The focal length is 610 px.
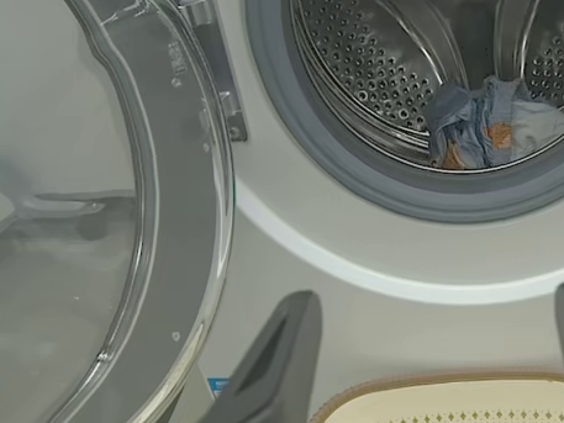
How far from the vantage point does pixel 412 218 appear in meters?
0.526

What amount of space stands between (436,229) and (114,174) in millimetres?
268

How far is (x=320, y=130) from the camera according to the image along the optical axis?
0.501 meters

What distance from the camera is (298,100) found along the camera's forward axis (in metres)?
0.490

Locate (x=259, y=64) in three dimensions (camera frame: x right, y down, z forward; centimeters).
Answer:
(-1.5, -11.2, 48.0)

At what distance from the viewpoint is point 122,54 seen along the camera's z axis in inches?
15.38

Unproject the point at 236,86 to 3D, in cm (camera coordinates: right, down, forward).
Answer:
(-3.3, -9.7, 49.5)

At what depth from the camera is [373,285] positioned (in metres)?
0.547

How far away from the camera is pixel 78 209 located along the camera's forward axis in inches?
15.54

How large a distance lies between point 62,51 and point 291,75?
0.559 feet

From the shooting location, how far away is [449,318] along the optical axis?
21.44 inches

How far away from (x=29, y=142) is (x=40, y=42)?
0.176 feet

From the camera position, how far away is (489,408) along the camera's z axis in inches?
22.00

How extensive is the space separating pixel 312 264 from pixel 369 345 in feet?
0.343

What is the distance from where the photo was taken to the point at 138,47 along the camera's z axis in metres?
0.388

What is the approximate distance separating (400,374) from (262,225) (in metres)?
0.202

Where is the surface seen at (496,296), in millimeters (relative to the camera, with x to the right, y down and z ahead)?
(192, 77, 519)

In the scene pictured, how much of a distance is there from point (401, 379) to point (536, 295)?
154 millimetres
